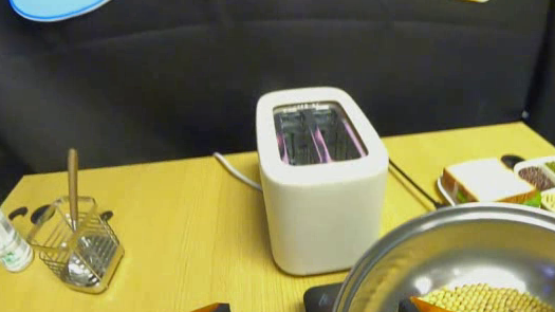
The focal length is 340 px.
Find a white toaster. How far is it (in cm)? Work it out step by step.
Location: (308, 186)
Endpoints: (262, 186), (386, 171)
Apparent size = sqrt((386 - 262)^2 + (186 - 171)^2) = 125 px
Actual size: about 11.6 cm
Distance = focal length * actual size / apparent size = 340 * 11.6 / 125 = 31.6 cm
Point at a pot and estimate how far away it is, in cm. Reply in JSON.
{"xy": [496, 244], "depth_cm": 26.3}
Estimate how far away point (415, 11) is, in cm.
65.3
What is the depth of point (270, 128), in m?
0.372
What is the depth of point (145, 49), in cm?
58.7
